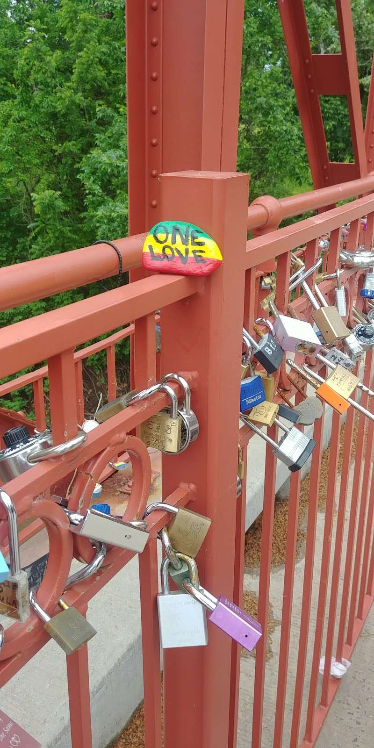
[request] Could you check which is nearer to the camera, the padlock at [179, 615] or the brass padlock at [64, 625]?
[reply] brass padlock
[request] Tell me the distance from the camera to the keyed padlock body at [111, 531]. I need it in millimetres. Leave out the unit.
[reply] 762
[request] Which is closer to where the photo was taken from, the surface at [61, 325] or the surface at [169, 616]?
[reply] surface at [61, 325]
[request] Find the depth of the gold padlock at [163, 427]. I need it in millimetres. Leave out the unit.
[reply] 860
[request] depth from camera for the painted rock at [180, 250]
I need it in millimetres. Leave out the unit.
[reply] 829
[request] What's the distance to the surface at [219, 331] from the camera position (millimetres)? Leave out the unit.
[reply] 866
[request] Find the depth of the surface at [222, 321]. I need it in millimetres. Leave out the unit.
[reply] 866
